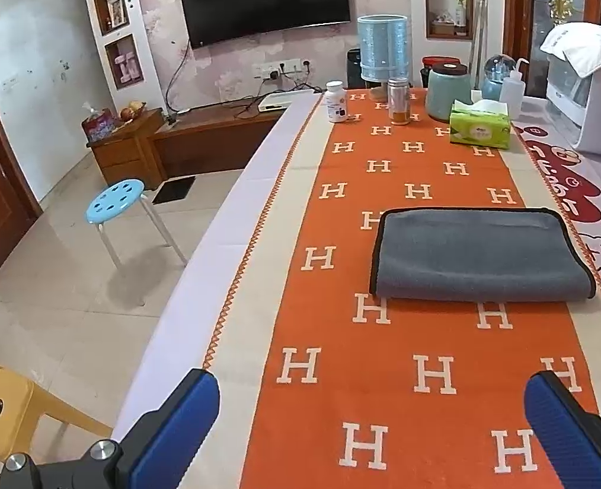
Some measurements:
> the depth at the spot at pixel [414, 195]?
~23.5in.
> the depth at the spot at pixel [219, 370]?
~16.1in.
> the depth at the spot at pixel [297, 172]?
~28.4in.
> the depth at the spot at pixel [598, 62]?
~18.6in.
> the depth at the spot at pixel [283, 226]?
~23.4in.
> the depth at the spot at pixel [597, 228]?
~18.0in.
